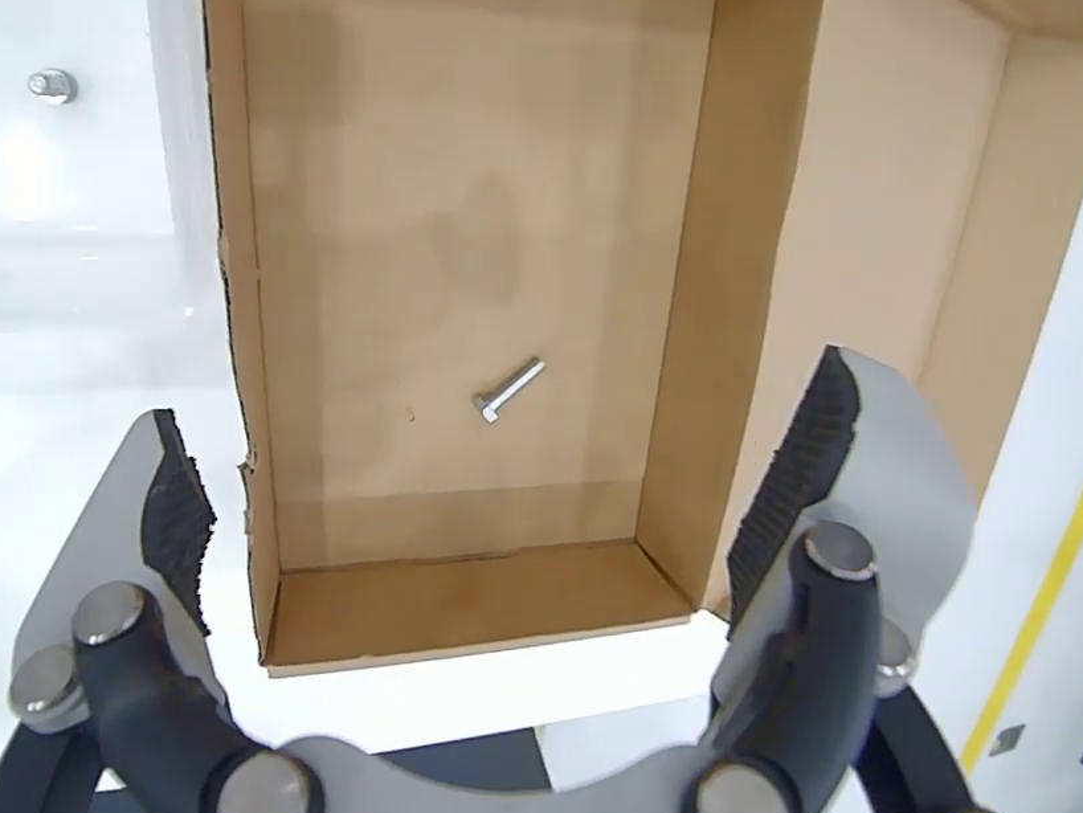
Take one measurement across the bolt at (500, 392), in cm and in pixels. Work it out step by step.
Real span ≈ 4.0 cm
Edges: (480, 413), (536, 357)
Apparent span = √((536 − 480)² + (413 − 357)²) = 79 px
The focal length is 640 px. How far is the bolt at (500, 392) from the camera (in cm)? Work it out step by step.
Distance = focal length × real span / apparent span = 640 × 4.0 / 79 = 32.4 cm
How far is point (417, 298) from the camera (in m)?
0.300
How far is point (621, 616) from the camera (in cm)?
32.0
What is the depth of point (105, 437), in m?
0.294
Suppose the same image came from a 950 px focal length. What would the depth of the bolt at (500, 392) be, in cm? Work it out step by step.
Distance = focal length × real span / apparent span = 950 × 4.0 / 79 = 48.1 cm
